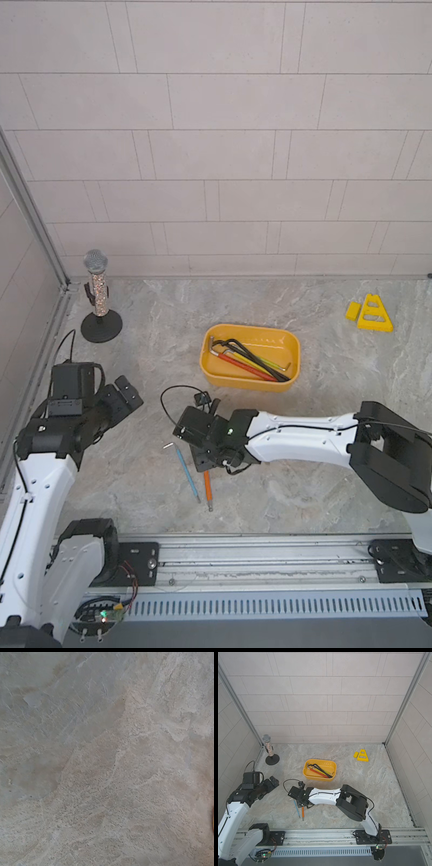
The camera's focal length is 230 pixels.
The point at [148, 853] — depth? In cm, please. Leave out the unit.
25.4
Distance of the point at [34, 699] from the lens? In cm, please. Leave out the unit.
23.8
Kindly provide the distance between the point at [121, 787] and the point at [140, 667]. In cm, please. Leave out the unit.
14.2
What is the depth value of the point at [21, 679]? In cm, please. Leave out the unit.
23.7
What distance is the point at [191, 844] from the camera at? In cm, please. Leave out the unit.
28.2
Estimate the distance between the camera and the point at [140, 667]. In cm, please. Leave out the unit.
29.9
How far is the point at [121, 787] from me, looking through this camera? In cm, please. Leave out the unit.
25.8
